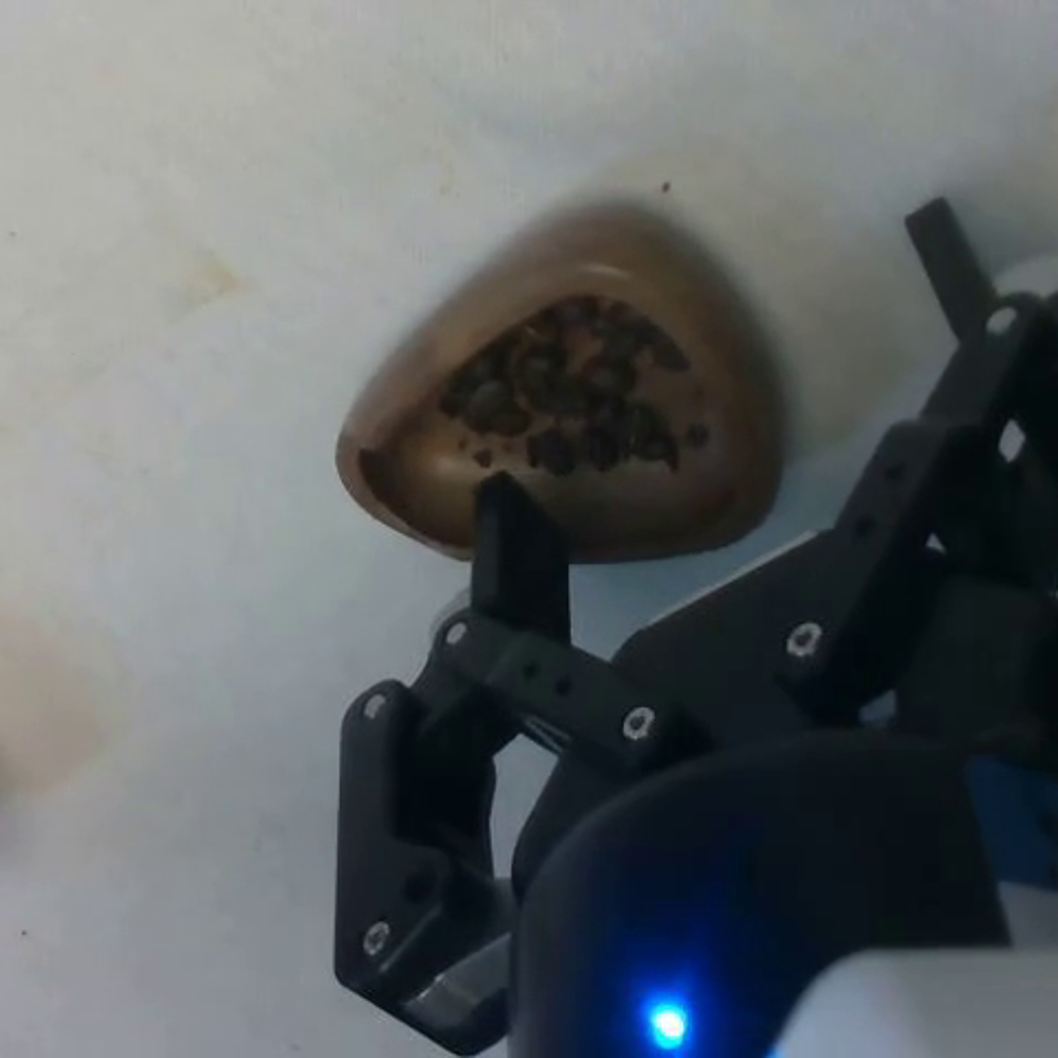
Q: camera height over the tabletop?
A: 9.1 inches.
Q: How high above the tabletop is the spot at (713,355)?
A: 0.8 inches.
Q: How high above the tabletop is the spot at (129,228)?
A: 0.0 inches.
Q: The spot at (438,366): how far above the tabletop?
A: 0.8 inches.
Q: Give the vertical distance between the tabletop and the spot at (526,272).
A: 0.7 inches.
